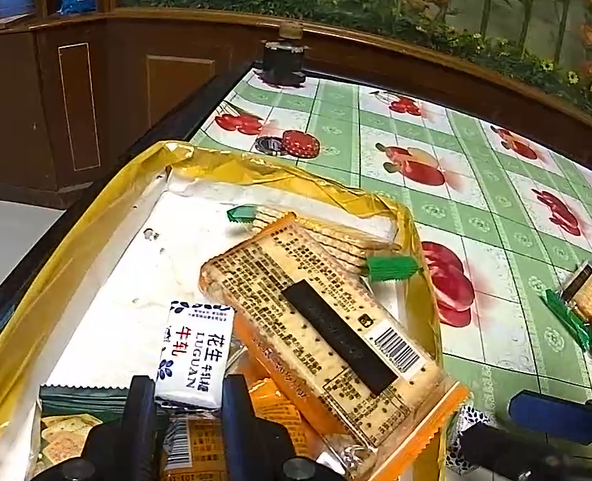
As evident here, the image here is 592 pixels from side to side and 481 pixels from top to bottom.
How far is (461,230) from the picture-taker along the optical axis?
1.190 feet

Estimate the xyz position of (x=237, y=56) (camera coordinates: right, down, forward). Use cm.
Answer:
(-15.3, -56.9, 122.2)

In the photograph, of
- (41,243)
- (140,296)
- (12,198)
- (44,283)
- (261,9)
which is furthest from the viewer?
(12,198)

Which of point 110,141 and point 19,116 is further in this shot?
point 110,141

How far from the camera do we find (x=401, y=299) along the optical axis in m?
0.24

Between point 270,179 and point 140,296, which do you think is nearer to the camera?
point 140,296

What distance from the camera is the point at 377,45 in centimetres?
116.2

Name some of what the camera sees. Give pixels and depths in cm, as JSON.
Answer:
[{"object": "yellow box", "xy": [15, 321], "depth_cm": 14.8}, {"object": "fruit-print tablecloth", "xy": [484, 156], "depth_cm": 52.4}]

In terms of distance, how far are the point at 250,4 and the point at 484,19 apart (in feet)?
2.47

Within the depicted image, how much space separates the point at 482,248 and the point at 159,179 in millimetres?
272

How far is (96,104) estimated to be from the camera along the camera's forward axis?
4.280 feet

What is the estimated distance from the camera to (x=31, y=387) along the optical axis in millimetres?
157

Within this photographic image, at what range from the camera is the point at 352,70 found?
1.22 m

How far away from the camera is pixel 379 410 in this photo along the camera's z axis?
0.491 ft

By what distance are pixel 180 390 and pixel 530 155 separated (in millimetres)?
649

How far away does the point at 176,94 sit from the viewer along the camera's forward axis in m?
1.30

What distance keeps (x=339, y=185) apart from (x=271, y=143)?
0.451 feet

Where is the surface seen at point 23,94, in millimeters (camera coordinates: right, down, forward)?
(-869, -519, 1149)
